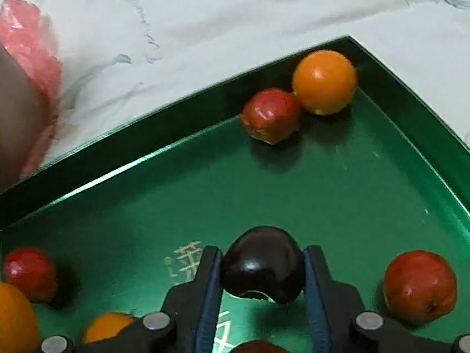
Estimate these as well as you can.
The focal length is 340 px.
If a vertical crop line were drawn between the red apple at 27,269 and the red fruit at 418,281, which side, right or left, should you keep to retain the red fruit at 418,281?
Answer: Right.
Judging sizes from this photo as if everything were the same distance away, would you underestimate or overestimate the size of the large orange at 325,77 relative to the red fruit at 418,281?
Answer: Underestimate.
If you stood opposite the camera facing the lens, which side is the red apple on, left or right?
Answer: Right.
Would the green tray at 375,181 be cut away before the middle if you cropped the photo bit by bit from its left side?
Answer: No.
